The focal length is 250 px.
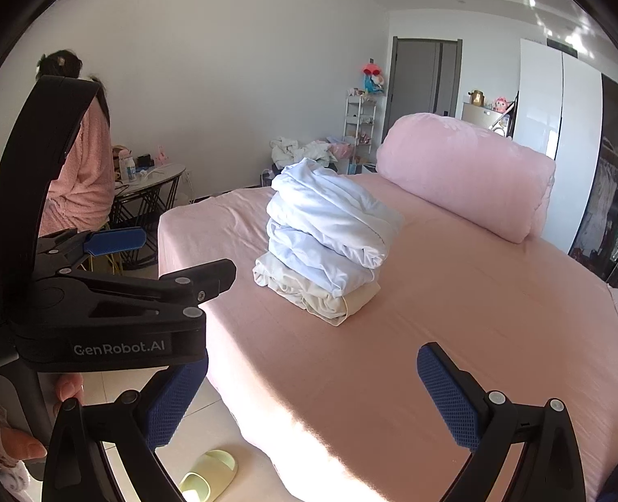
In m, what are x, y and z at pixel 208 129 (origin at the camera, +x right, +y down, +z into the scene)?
(-0.732, -0.901, 1.595)

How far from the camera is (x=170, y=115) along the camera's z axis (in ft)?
4.446

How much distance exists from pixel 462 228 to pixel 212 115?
1.733 meters

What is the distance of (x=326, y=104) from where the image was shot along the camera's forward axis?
2.141 metres

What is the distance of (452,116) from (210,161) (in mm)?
2365

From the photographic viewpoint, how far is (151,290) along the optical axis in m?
0.084

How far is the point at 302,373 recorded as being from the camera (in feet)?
0.918

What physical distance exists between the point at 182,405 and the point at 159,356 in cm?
2.3

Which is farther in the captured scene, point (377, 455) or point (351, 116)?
point (351, 116)

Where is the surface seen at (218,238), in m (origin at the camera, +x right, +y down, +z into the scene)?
(-0.204, -0.029, 0.545)

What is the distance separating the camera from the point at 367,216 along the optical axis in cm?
32.0

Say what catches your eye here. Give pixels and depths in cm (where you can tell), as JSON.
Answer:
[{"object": "green slipper", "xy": [209, 480]}, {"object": "round side table", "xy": [152, 187], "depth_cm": 100.7}]

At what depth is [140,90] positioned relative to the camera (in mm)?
1121

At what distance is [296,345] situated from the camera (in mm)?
317

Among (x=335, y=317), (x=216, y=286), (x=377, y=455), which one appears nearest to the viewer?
(x=216, y=286)

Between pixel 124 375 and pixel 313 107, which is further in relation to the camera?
pixel 313 107

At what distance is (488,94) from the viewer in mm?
1498

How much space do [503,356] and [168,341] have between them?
0.460 meters
